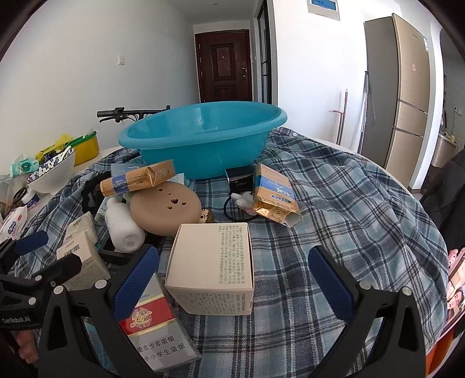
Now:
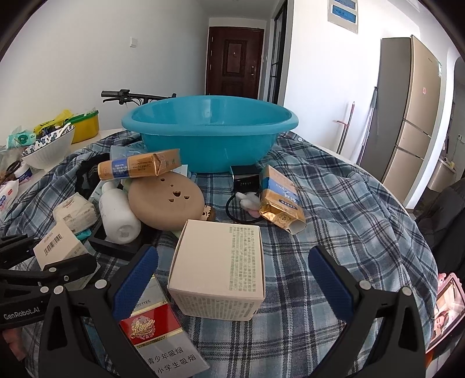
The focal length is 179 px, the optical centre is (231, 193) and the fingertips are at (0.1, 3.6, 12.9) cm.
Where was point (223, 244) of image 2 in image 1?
[213, 242]
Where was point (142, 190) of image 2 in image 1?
[143, 201]
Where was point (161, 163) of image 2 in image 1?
[156, 175]
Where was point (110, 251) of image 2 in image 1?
[118, 260]
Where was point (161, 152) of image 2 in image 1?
[155, 164]
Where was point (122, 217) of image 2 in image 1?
[126, 227]
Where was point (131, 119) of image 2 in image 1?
[127, 136]
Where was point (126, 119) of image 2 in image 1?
[122, 137]
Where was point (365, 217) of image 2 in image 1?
[364, 203]
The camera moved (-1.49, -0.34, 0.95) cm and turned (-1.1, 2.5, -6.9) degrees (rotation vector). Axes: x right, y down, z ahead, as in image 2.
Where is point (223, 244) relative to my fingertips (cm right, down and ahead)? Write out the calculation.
In image 1: (213, 242)
Lens distortion: small
With the camera's turn undone = (213, 242) rotated by (1.1, -2.5, 6.9) degrees = (200, 236)
Shift in x = 200 - 223 = -23 px
Pixels from centre = 200 - 231 = -31 px
Depth = (focal length · move right - pixels from centre · move ahead) / shift = (179 · (-1.49) - (-31) · 0.95) / (-23) = (-266.71 - (-29.45)) / (-23) = -237.26 / (-23) = 10.3 cm
Right of the camera = (x - centre x) · depth / focal length = (223 - 231) · 10.3 / 179 = -0.5 cm
Down from the camera = (y - centre y) · depth / focal length = (244 - 193) · 10.3 / 179 = 2.9 cm
From the fingertips = (right, down, depth) - fingertips = (-0.5, 2.9, 10.3) - (0.1, 3.6, 12.9) = (-0.6, -0.7, -2.6) cm
Is that point where the fingertips would close? maybe
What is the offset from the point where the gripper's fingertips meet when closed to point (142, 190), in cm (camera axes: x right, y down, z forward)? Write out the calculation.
In image 1: (143, 201)
Lens distortion: too large to triangulate
Estimated depth ≈ 15.3 cm
Right of the camera ≈ -8.3 cm
Down from the camera ≈ -0.4 cm
From the fingertips = (right, down, depth) - fingertips = (-8.3, -0.4, 15.3) - (0.1, 3.6, 12.9) = (-8.4, -4.0, 2.4) cm
Is that point where the fingertips would close? no
